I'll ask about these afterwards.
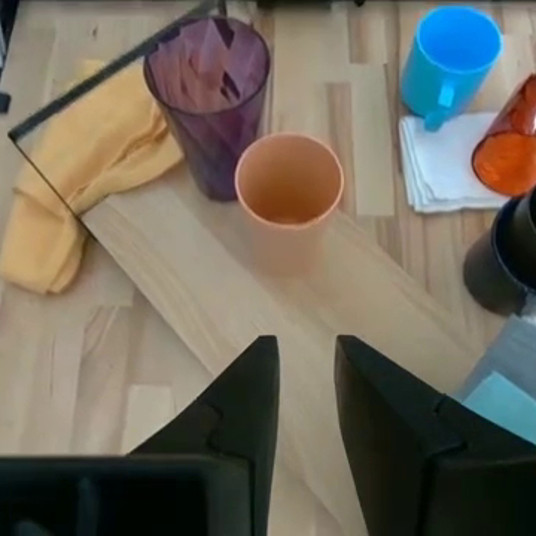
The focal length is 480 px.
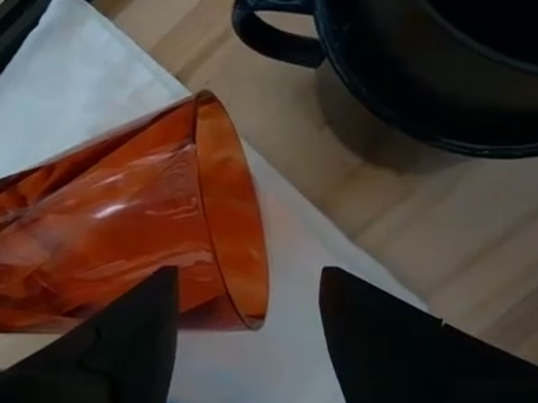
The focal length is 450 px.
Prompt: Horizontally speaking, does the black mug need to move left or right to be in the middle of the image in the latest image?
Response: Left.

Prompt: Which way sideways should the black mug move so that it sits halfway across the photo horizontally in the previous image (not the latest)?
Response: Left.

